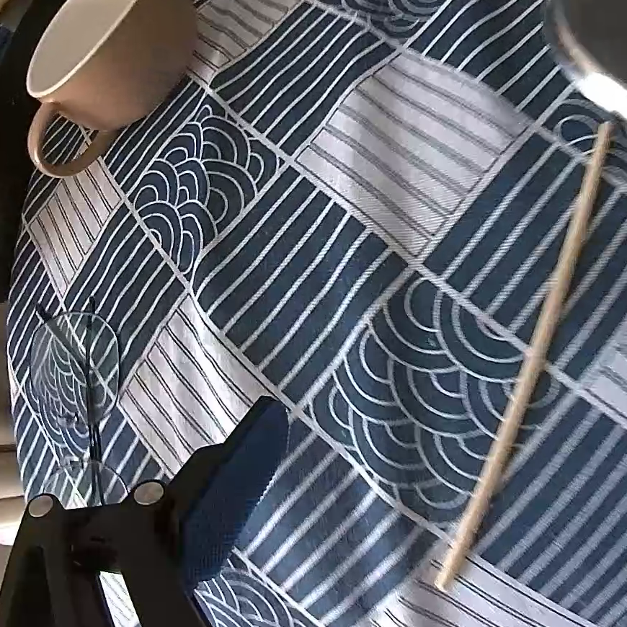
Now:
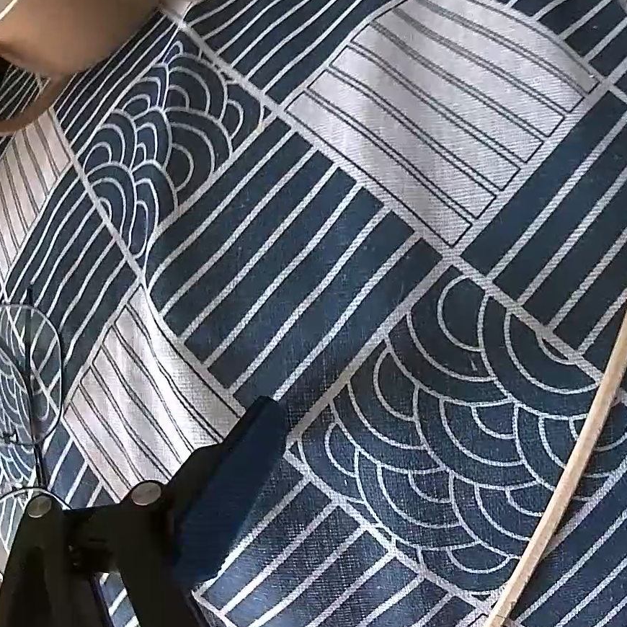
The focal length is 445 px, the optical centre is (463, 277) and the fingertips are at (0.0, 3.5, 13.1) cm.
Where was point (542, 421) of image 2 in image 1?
[484, 384]
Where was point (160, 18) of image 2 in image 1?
[188, 82]
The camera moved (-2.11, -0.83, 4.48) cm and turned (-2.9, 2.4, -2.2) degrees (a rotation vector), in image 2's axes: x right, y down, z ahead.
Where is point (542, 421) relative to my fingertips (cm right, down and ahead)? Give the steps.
Same point in image 1: (484, 384)
Lens distortion: small
Without the rotation = (484, 384) rotated by (2.9, -2.4, 2.2) degrees = (462, 361)
Shift in x = 462 - 542 = -80 px
Pixels from centre = 462 - 463 = -1 px
Depth = (focal length × move right - pixels from centre × move ahead) / shift = (445 × (-2.11) - (-1) × 4.48) / (-80) = (-938.95 - (-4.48)) / (-80) = -934.47 / (-80) = 11.7 cm
Right of the camera ≈ 2.2 cm
Down from the camera ≈ 4.0 cm
Offset = (right, down, depth) - fingertips = (2.2, 4.0, 11.7) - (0.0, 3.5, 13.1) = (2.2, 0.5, -1.4) cm
Is that point where the fingertips would close? maybe
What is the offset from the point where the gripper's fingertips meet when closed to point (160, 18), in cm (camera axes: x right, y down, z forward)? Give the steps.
Same point in image 1: (188, 82)
Lens distortion: too large to triangulate
Depth by eye ≈ 13.7 cm
Right of the camera ≈ -13.4 cm
Down from the camera ≈ -11.4 cm
Offset = (right, down, depth) - fingertips = (-13.4, -11.4, 13.7) - (0.0, 3.5, 13.1) = (-13.4, -14.9, 0.6) cm
Is that point where the fingertips would close? no
